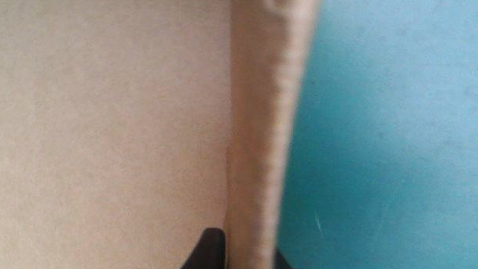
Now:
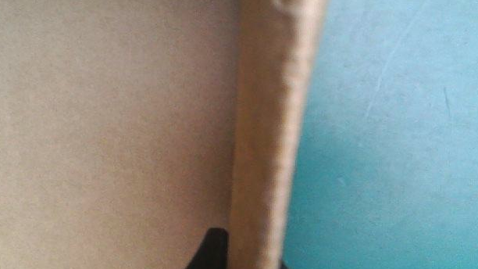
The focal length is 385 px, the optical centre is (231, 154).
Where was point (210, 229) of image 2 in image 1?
on the gripper
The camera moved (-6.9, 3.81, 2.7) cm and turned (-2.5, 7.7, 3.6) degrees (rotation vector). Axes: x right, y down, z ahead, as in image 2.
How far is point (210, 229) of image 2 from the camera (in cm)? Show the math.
In image 1: it moves with the camera, so can't triangulate
Depth ≈ 11.7 cm
